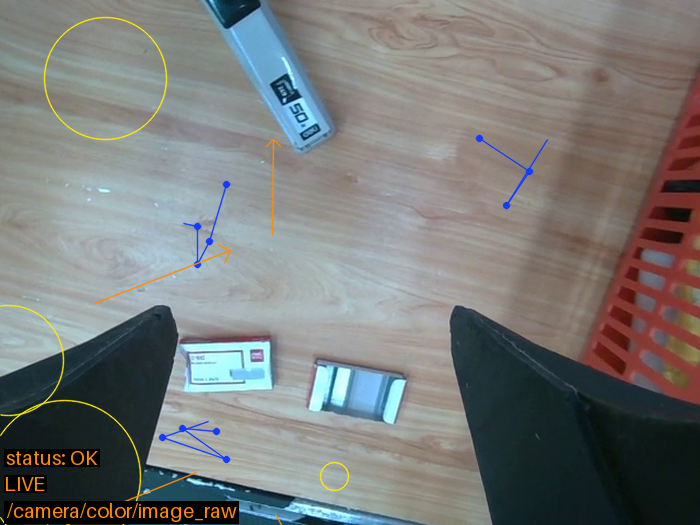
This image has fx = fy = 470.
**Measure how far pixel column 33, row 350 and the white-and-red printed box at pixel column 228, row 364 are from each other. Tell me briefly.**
Best guess: 6.1 inches.

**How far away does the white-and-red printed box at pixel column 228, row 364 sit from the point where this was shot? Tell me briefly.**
Around 13.5 inches.

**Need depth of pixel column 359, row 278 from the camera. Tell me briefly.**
13.7 inches.

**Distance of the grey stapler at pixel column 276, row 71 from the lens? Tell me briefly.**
Its depth is about 10.8 inches.

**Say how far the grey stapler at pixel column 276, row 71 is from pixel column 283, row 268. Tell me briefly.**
Somewhere around 5.4 inches.

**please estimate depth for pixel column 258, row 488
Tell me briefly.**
Roughly 15.1 inches from the viewpoint.

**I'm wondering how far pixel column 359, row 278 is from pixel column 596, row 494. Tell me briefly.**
11.0 inches or so.

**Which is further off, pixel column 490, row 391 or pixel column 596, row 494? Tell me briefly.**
Pixel column 490, row 391, by depth.

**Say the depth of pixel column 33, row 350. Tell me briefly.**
13.5 inches.

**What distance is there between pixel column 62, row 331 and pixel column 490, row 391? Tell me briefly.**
13.4 inches

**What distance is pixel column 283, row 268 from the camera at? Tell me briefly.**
That's 13.5 inches.

